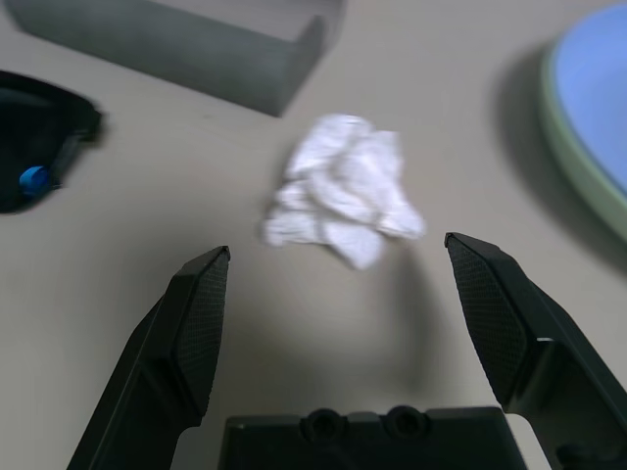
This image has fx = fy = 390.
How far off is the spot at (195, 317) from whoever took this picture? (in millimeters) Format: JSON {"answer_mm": 93}
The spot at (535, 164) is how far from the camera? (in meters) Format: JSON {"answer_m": 0.184}
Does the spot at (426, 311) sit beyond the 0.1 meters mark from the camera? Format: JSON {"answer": true}
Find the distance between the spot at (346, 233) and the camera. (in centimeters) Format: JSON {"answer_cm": 14.9}
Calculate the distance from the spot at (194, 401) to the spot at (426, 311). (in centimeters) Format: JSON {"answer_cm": 8.7}
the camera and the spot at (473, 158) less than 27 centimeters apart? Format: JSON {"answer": true}
